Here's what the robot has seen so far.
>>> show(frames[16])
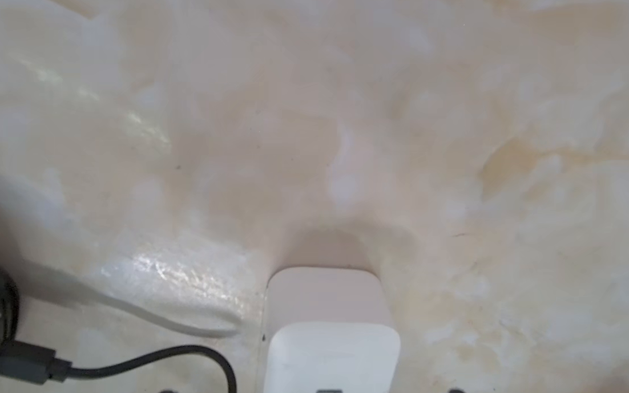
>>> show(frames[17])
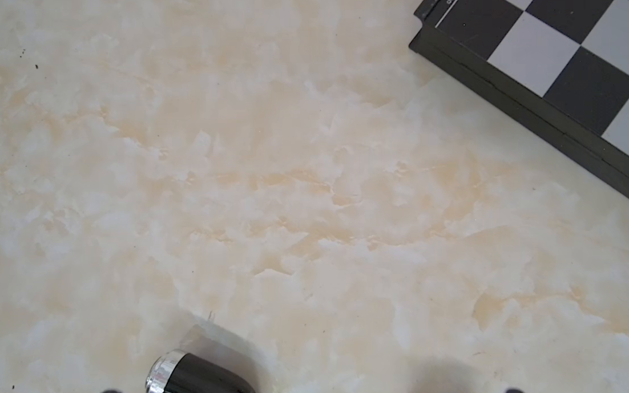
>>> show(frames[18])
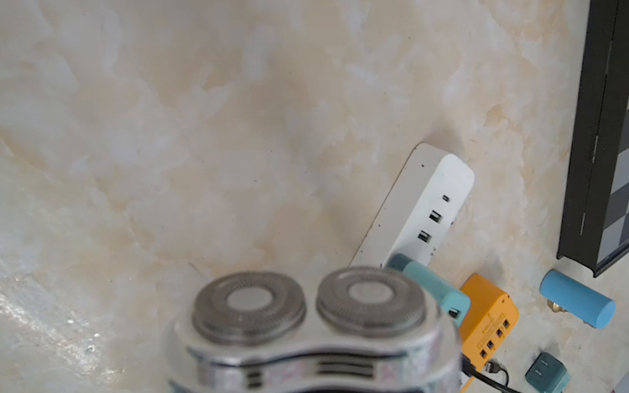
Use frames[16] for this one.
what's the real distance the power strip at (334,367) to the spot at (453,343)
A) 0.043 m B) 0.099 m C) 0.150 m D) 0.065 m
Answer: D
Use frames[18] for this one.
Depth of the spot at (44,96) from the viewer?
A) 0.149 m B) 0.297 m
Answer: A
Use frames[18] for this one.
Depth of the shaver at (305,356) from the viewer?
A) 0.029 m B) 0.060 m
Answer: B
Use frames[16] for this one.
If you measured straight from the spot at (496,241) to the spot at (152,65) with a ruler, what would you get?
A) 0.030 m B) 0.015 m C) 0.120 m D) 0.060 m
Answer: C
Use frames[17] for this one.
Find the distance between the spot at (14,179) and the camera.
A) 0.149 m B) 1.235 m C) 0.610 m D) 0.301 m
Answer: D
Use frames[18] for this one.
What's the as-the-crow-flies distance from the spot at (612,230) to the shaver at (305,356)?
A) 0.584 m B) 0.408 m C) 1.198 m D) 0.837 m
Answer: B
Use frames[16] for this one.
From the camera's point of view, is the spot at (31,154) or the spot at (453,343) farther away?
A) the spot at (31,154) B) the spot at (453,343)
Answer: B
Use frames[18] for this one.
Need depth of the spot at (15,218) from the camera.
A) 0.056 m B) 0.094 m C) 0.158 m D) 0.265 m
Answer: C
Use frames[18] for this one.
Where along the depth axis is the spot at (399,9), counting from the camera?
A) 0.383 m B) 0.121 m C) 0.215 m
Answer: C
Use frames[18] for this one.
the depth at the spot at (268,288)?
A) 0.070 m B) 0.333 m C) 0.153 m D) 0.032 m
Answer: A
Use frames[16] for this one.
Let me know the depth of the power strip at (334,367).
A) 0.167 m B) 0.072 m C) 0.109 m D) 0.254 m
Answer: C
